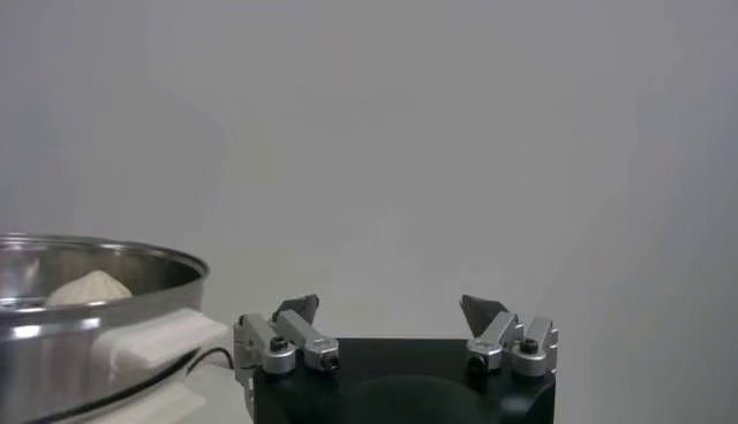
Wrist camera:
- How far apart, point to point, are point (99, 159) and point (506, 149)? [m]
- Close to 0.734 m.
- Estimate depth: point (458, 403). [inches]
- That's 4.9 in.
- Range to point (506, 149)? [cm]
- About 51.6 cm.
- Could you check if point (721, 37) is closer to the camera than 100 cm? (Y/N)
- Y.
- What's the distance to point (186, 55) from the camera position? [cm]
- The camera is 66.5 cm from point (186, 55).
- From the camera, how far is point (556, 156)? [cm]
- Close to 49.9 cm.
